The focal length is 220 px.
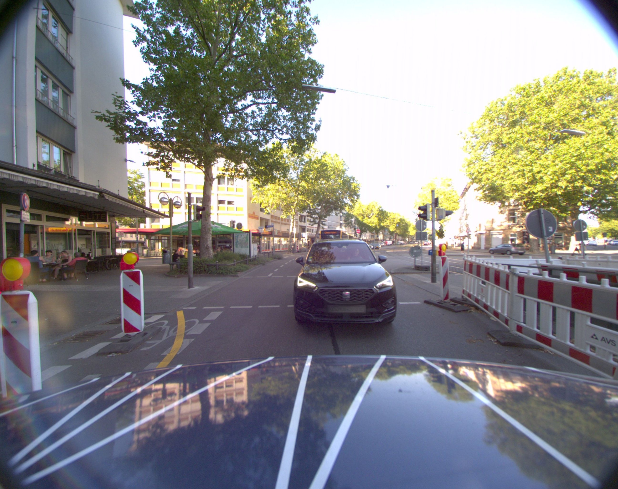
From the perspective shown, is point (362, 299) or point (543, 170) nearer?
point (362, 299)

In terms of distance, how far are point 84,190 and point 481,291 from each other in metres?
12.4

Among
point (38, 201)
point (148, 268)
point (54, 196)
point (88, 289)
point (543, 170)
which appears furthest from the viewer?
point (543, 170)

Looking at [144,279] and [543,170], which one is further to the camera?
[543,170]

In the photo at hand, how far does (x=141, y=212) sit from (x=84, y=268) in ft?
14.1

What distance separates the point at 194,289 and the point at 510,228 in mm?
50701

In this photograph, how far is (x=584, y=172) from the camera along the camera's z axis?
2285 cm

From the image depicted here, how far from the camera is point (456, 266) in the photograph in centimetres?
491

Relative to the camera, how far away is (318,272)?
4377 mm

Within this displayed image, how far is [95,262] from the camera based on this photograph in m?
11.8

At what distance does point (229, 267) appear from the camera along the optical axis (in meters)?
10.4

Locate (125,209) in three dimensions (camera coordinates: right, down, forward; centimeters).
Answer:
(-1031, -211, 1211)

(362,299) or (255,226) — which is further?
(255,226)

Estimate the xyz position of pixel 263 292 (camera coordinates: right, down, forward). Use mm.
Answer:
(-1605, 1581, 7481)

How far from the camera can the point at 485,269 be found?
423 cm

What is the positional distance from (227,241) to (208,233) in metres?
20.4

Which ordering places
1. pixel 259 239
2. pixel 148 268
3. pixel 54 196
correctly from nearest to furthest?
pixel 54 196 < pixel 148 268 < pixel 259 239

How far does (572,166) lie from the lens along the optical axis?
21683 mm

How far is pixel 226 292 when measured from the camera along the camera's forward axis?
7.66 meters

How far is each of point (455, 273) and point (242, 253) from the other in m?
12.5

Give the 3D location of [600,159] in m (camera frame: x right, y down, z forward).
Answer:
(26.53, -7.99, 19.84)

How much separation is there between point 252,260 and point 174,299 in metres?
8.53

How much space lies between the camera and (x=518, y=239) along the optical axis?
38.1 metres
